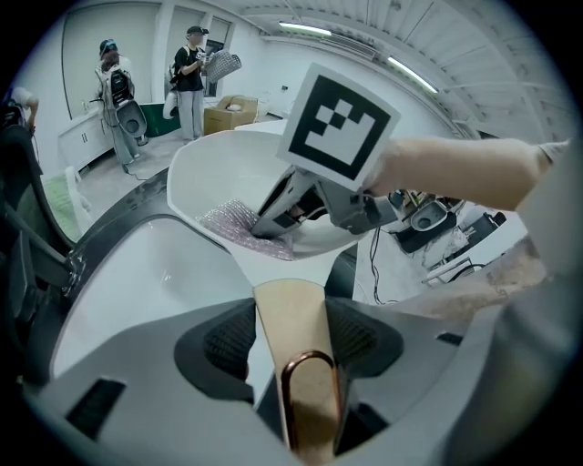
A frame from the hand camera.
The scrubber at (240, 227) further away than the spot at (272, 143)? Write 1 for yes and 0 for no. 0
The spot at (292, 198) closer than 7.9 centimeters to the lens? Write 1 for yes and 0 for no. 0
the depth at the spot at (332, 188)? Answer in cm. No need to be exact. ~10 centimeters
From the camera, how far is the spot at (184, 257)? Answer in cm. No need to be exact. ~19 centimeters
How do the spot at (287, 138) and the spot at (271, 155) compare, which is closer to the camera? the spot at (287, 138)
